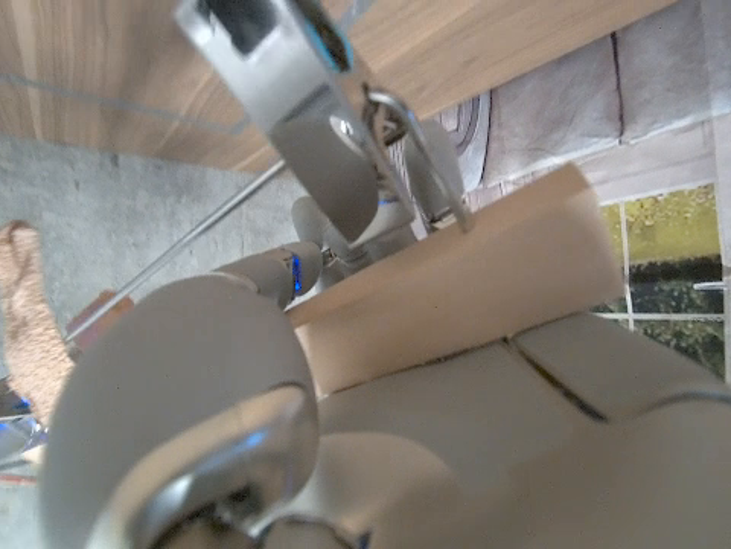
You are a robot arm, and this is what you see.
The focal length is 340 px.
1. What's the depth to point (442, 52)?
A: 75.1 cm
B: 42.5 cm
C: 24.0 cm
B
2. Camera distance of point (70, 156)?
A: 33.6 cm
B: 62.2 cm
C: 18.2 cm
B
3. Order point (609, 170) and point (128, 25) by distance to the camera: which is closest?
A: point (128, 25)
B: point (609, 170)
A
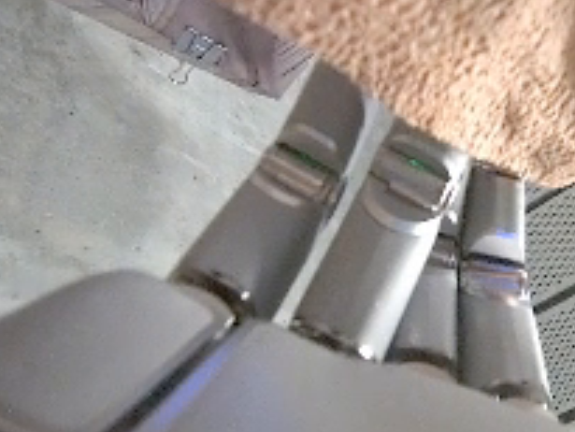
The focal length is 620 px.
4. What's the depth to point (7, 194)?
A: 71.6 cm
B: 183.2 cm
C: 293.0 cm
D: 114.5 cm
A
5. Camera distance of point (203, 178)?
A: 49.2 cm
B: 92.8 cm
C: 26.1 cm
B
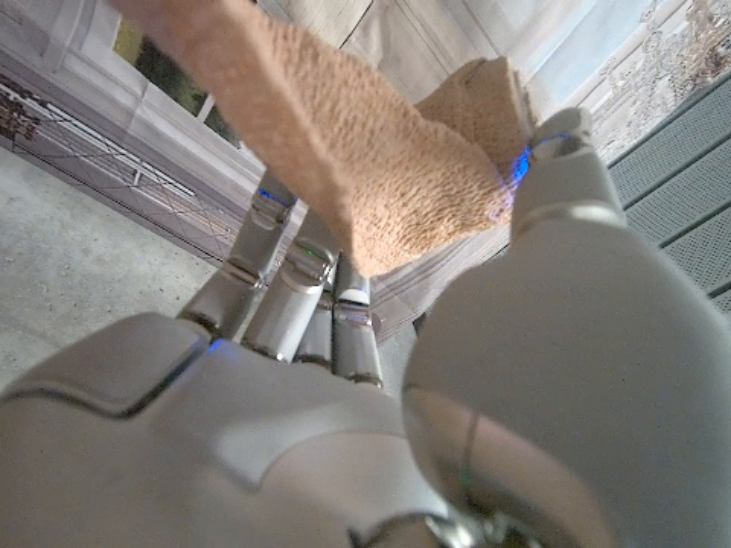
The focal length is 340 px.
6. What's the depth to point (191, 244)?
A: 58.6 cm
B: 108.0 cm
A
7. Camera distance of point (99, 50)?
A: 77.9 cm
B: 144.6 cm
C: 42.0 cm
C
